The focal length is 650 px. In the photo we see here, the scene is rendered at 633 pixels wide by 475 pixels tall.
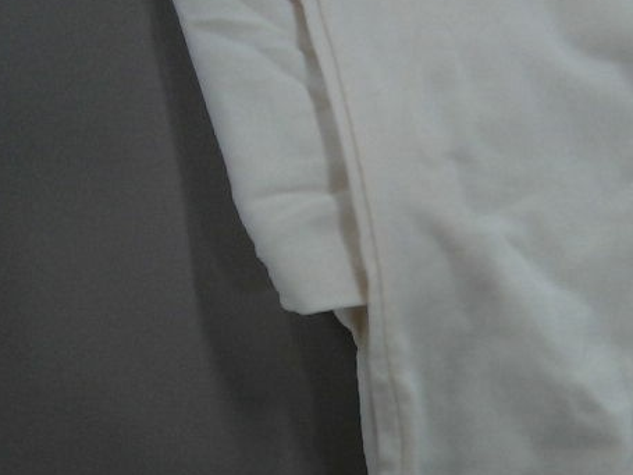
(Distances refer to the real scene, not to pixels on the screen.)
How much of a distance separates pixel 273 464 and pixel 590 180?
112 mm

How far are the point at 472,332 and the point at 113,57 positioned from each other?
12.1 centimetres

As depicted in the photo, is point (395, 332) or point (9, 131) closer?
point (395, 332)

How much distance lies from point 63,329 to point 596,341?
0.14 metres

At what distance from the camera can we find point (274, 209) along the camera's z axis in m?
0.15

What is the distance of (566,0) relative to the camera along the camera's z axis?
0.601 ft

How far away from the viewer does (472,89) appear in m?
0.17

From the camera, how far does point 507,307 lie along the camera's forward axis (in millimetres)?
154

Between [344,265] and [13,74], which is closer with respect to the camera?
[344,265]

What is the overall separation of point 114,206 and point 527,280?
0.11 m

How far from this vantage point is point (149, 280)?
17.2cm

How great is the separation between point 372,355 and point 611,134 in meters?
0.09

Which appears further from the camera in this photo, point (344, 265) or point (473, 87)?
point (473, 87)

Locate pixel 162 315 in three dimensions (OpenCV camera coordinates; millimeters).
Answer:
(-40, 20, 170)

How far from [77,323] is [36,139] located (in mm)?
50

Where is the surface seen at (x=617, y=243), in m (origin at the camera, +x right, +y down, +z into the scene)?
(0.080, 0.001, 0.168)

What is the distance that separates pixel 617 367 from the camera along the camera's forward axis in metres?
0.16

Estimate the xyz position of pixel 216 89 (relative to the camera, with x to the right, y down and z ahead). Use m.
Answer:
(-0.024, -0.035, 0.159)

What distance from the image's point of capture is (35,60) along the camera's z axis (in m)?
0.18

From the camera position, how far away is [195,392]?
0.548ft

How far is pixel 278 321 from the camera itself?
0.562 ft
